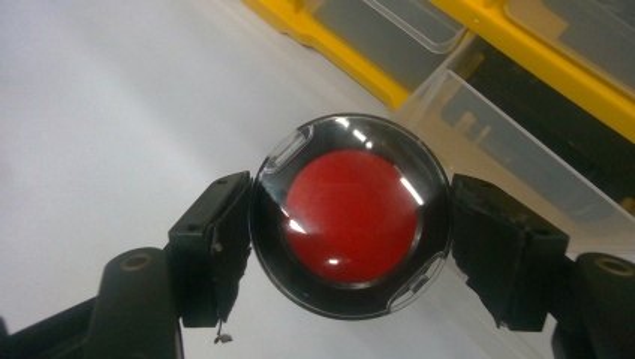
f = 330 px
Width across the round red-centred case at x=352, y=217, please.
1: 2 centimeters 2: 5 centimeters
2: 5 centimeters
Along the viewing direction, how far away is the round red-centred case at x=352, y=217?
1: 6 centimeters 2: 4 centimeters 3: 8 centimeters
3: 8 centimeters
